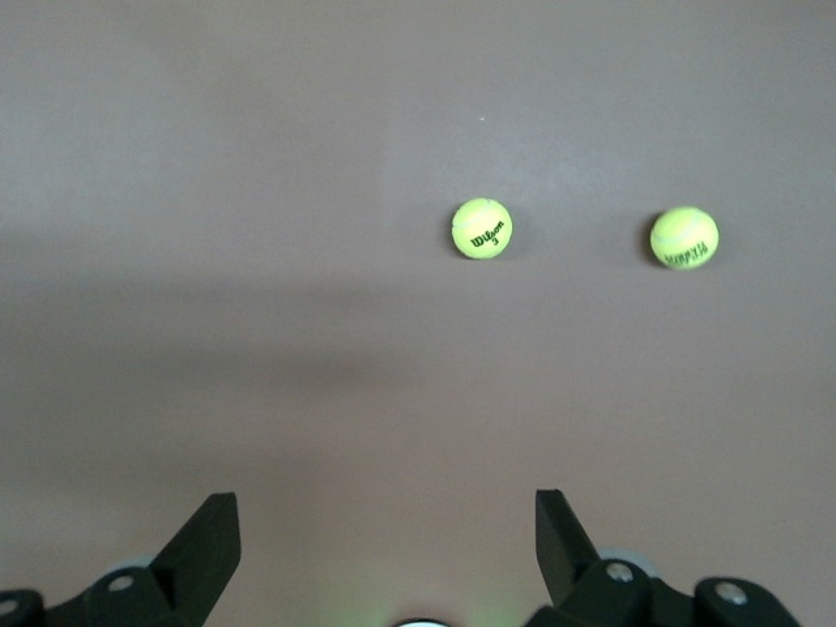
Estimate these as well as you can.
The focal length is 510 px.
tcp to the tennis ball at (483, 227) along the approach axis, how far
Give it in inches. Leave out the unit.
16.2
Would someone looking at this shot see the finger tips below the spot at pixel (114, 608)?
no
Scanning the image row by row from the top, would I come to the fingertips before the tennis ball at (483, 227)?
no
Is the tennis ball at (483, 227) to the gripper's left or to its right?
right
